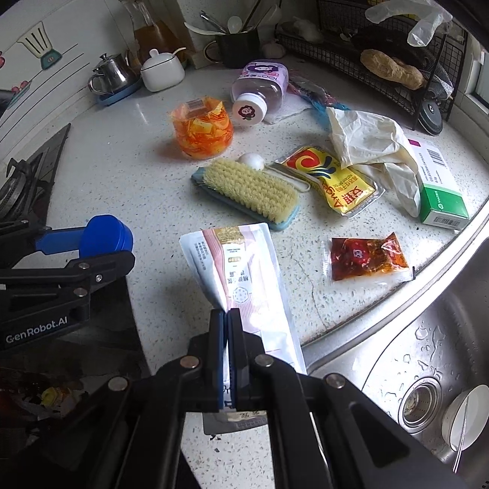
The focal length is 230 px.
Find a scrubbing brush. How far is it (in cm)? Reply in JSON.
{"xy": [248, 191], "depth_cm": 18.7}
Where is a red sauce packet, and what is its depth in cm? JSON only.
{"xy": [367, 259], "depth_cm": 16.2}
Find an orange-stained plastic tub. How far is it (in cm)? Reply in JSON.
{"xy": [202, 127], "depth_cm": 20.9}
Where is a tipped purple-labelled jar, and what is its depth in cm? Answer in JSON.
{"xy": [260, 94], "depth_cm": 22.3}
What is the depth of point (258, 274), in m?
0.13
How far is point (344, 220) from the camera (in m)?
0.19
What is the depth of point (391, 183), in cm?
17.4
